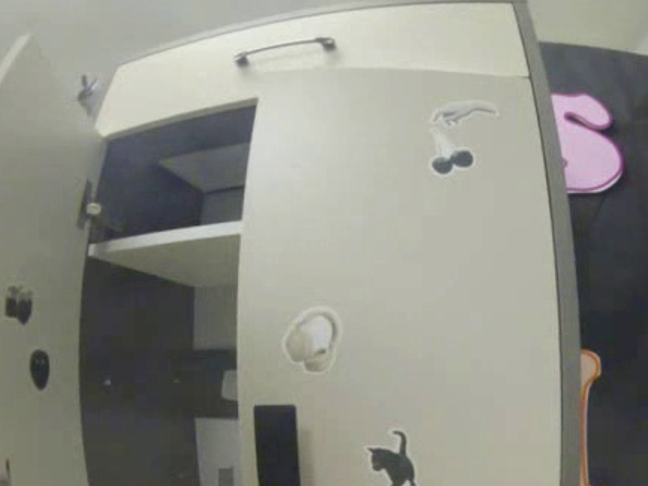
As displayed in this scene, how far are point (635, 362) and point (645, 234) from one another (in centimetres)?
25.4

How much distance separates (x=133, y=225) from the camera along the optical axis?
24.28 inches

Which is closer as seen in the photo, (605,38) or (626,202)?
(626,202)

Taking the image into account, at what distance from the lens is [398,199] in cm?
35.9

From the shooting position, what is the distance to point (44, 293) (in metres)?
0.439

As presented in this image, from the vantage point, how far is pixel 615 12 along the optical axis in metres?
1.671

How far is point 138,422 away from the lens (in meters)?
0.570

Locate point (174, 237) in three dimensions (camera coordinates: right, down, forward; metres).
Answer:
(-0.166, -0.014, 0.519)

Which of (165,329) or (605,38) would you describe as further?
(605,38)

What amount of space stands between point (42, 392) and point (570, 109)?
0.933 m

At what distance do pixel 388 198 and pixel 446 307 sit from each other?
0.339ft

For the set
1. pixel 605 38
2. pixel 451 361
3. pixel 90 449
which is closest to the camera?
pixel 451 361

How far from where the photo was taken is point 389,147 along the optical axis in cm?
37.5

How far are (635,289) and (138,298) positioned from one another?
0.759m

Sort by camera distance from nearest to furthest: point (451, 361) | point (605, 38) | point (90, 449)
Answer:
point (451, 361) → point (90, 449) → point (605, 38)

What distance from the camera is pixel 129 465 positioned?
0.526 metres

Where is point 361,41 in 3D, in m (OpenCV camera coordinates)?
(0.029, -0.269, 0.514)

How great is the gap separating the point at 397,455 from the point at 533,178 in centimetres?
26.2

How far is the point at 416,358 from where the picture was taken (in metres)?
0.318

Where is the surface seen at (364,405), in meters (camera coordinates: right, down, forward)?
(0.026, 0.127, 0.313)

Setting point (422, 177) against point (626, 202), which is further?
point (626, 202)

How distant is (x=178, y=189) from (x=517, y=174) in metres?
0.538

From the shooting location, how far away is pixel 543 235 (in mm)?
336
